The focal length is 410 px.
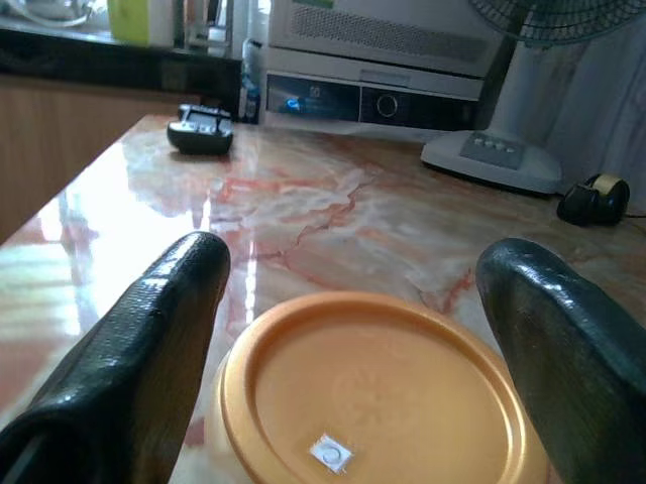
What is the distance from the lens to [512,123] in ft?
2.48

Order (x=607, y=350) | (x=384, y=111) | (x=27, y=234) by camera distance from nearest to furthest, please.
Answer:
(x=607, y=350) < (x=27, y=234) < (x=384, y=111)

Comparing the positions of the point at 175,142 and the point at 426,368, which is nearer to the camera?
the point at 426,368

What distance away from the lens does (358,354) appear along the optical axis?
0.20 metres

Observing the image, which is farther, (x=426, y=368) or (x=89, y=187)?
(x=89, y=187)

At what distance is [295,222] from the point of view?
1.379 feet

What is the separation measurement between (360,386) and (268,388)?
0.137ft

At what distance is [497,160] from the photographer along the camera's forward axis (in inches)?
26.22

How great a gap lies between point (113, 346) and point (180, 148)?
1.871 ft

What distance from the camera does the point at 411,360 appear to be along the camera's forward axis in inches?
7.80

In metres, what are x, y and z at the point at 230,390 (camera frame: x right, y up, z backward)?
(-0.035, -0.056, -0.153)

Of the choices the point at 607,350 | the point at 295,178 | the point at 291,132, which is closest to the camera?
the point at 607,350

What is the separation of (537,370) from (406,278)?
0.893ft

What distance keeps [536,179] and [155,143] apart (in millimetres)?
581

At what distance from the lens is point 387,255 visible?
15.12 inches

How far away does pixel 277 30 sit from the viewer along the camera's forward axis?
2.770 ft

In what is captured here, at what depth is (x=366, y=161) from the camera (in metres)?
0.69

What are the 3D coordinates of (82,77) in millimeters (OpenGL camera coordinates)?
(-541, 366, -912)

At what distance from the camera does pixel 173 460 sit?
0.237 ft

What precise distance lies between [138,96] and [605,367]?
1.07 metres

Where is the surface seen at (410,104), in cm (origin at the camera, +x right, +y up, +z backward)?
(19.9, 32.0, -96.2)

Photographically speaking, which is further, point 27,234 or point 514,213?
point 514,213

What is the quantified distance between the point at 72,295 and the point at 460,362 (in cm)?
23.8
